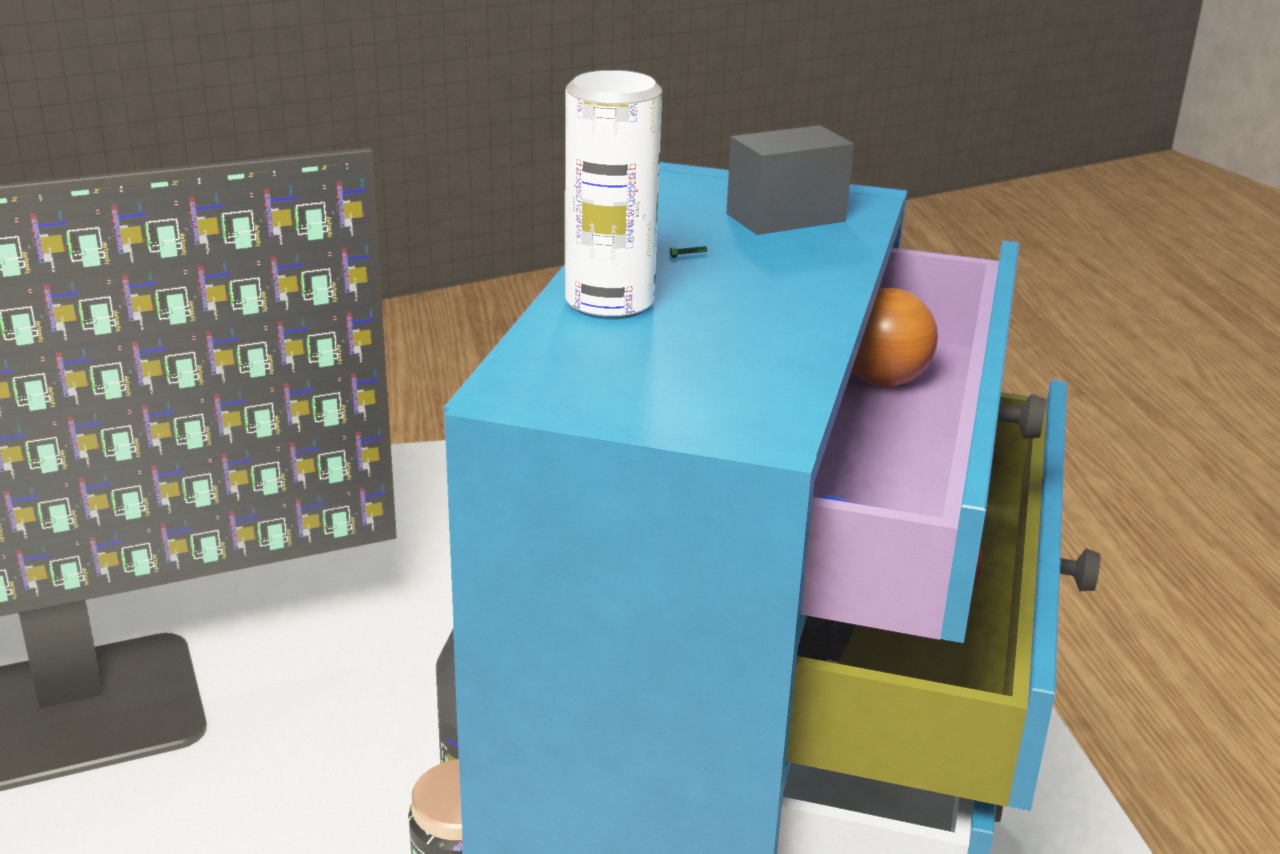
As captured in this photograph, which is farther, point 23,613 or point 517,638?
point 23,613

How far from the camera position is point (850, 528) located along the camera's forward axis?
0.743 metres

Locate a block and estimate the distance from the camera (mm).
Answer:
(789, 179), 968 mm

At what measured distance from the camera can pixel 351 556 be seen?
156.5 cm

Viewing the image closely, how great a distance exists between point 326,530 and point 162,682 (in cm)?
21.2

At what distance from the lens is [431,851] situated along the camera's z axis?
1036 millimetres

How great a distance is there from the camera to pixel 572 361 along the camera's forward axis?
803 mm

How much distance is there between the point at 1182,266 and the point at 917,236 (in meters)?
0.721

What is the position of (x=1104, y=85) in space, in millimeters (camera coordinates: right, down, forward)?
(1471, -1081, 4623)

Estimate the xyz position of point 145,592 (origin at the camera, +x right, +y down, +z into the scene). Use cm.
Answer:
(-50.7, 17.0, 149.8)

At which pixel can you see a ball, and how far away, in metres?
(896, 339), 0.963 metres

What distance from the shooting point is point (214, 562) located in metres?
1.311

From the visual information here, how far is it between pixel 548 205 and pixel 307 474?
8.374 ft

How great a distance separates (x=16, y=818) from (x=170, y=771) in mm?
126

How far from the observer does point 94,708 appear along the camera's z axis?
1.323m

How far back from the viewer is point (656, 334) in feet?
2.744

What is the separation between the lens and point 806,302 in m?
0.882

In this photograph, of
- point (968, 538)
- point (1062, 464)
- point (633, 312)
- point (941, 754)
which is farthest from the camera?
point (1062, 464)

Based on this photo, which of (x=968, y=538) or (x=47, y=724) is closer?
(x=968, y=538)
